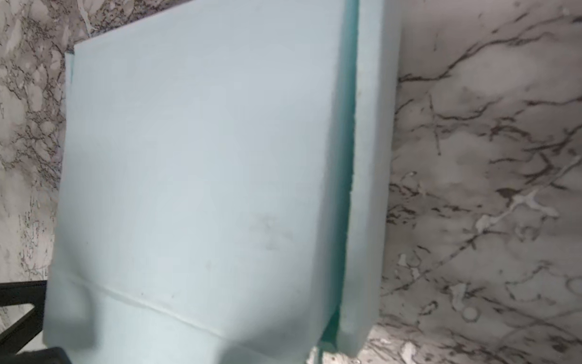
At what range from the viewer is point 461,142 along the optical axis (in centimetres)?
11.2

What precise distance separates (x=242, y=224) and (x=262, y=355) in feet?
0.114

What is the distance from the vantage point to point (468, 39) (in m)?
0.112

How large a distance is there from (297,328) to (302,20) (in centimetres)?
7.7

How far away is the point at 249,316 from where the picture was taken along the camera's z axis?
0.087m

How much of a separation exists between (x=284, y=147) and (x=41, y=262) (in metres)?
0.302

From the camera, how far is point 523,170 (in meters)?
0.104

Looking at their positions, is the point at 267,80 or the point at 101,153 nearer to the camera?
the point at 267,80

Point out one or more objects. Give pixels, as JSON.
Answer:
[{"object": "narrow side panel", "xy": [369, 135]}]

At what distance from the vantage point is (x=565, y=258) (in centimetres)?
9.8

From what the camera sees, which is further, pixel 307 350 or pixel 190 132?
pixel 190 132

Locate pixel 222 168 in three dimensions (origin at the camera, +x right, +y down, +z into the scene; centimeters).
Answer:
(-2.2, -0.4, 9.8)

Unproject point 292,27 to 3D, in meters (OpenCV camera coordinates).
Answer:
(0.000, -0.040, 0.093)

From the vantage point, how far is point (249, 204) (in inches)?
3.63

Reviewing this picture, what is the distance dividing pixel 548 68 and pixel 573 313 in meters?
0.066

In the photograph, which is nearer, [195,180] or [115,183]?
[195,180]

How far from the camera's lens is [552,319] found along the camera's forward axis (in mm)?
99

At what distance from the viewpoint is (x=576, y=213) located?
9.7 cm
